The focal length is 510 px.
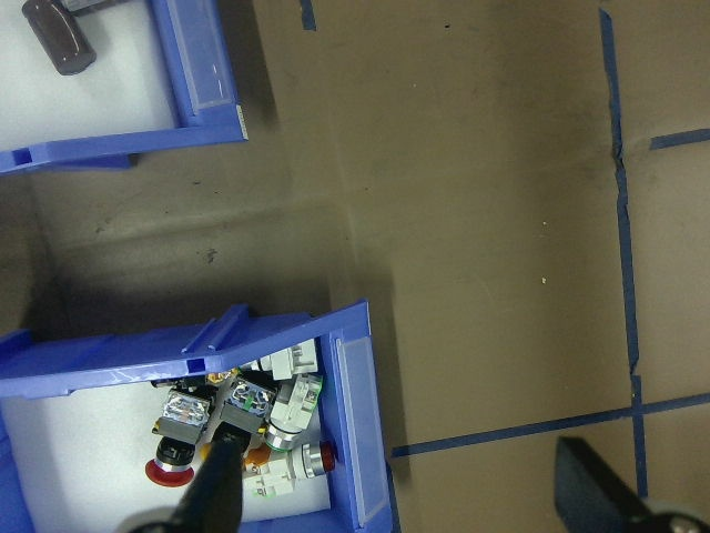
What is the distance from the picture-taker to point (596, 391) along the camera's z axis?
467 mm

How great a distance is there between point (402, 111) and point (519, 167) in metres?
0.11

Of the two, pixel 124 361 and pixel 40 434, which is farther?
pixel 40 434

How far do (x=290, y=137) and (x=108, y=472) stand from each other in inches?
13.01

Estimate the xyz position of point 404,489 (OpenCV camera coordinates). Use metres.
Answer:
(0.042, 0.208, 0.478)

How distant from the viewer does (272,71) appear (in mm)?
411

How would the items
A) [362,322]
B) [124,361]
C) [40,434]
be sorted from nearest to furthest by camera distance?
[124,361]
[362,322]
[40,434]

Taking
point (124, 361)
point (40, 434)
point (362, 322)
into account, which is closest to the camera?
point (124, 361)

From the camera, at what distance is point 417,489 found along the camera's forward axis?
18.83 inches

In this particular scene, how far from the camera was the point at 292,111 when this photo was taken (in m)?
0.42

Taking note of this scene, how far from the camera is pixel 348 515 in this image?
408mm

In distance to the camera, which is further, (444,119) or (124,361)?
(444,119)

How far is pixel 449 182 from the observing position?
43.1 cm

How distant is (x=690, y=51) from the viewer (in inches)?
16.44

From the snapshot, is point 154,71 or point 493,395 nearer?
point 154,71

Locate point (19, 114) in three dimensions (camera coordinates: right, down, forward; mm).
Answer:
(-261, -116, 392)

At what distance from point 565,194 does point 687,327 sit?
168 millimetres

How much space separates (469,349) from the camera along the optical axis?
0.46 m

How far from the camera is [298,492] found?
1.496 ft

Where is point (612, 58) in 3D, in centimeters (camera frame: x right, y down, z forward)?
(20.7, -16.9, 41.7)

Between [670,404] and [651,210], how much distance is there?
183 millimetres

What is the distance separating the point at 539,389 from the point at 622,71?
28.0 cm

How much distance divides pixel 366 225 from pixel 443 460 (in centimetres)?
22.9
